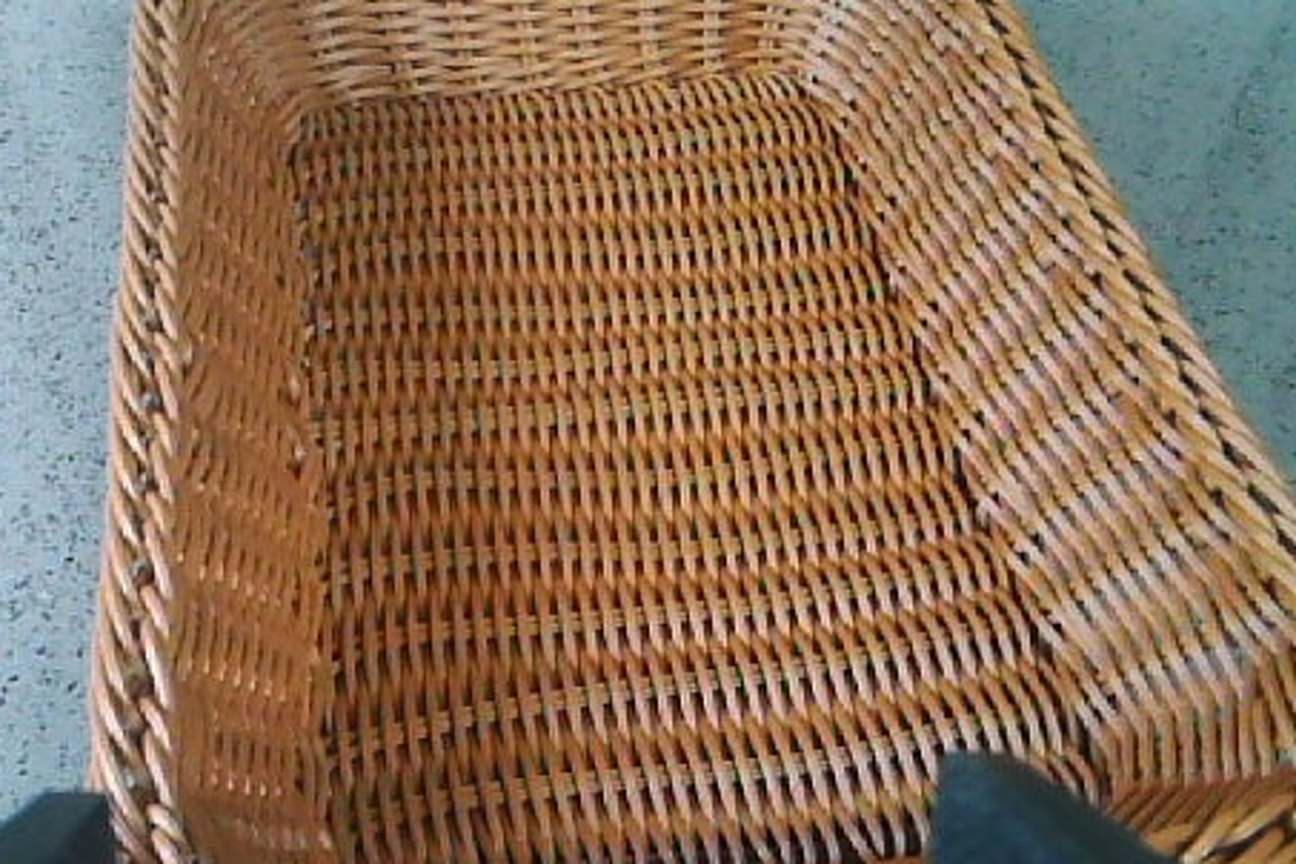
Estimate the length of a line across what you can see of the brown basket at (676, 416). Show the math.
Real size ~ 23.9 cm
Opposite edges: (113, 488), (1196, 346)
Apparent size = sqrt((1196 - 113)**2 + (488 - 346)**2) = 1092 px
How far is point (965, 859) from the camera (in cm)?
10.7
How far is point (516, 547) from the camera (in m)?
0.342
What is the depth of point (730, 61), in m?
0.459
